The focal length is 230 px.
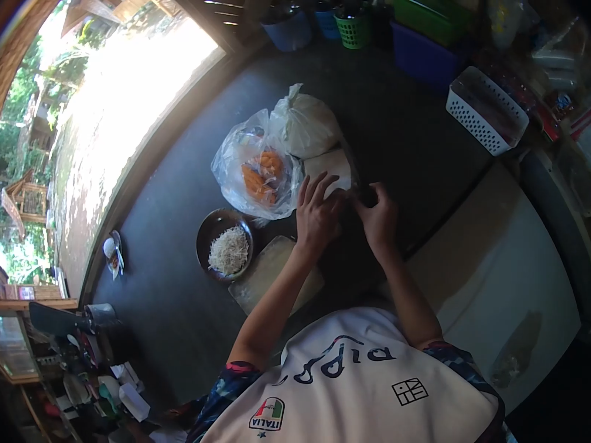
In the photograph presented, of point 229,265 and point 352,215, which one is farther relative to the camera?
point 229,265

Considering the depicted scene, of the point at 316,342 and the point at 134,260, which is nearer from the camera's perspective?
the point at 316,342

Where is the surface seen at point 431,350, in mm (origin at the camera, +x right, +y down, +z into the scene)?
(243, 232, 307)

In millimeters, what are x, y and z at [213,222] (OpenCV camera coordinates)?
(-221, 2, 583)

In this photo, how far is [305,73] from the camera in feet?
1.892

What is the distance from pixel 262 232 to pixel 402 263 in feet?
1.082

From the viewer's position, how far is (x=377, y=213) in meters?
0.404

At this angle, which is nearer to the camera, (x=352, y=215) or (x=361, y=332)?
(x=361, y=332)

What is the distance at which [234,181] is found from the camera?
18.13 inches

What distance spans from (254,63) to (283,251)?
0.663 meters

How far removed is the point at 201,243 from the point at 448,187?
0.638m

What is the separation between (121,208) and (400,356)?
3.476ft

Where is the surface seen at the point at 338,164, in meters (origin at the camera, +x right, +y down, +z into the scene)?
(0.093, -0.124, 0.475)

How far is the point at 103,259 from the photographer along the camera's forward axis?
2.645 feet

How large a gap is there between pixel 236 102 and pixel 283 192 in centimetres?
38.5

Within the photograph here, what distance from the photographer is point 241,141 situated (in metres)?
0.566

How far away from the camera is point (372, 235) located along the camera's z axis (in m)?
0.412

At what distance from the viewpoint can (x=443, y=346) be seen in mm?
310

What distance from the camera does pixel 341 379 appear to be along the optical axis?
25.1cm

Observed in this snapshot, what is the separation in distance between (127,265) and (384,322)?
96.8 cm

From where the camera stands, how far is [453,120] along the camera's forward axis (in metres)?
0.425
